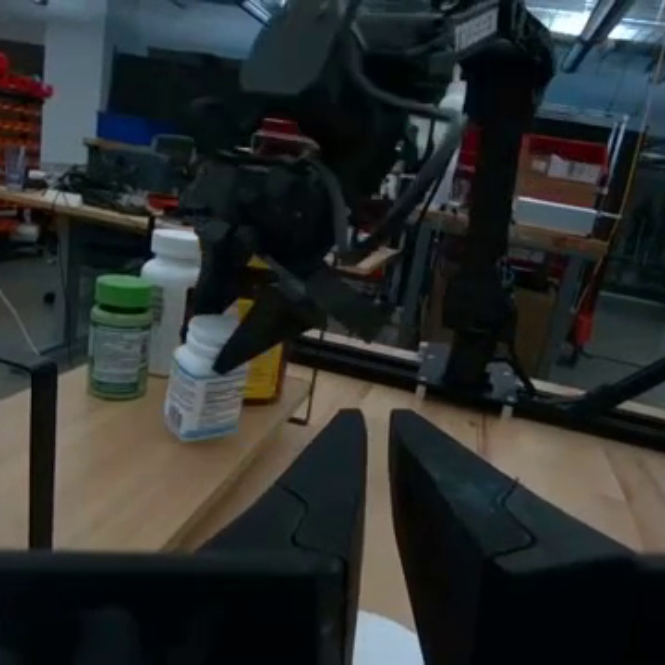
Q1. Turn this picture through a full turn: is the green bottle at [120, 337] then on the right or left of it?
A1. left

Q2. If the small white medicine bottle at [204, 386] were knocked straight sideways toward the farther of the photo's left and right edges, which edge would it head for, right or left?
A2. right

